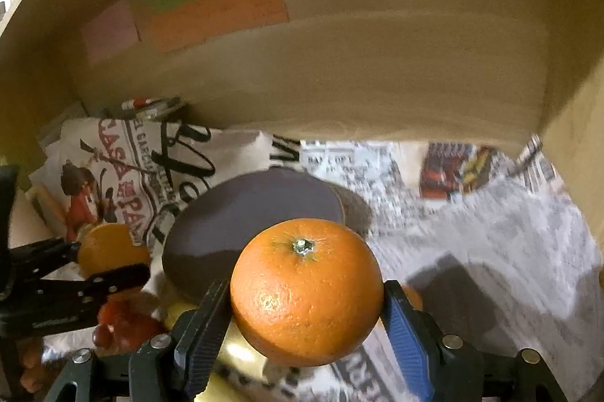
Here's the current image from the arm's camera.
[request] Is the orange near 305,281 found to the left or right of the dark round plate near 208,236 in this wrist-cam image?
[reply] right
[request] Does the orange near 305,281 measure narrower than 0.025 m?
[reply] No
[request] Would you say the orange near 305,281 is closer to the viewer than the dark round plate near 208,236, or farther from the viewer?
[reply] closer
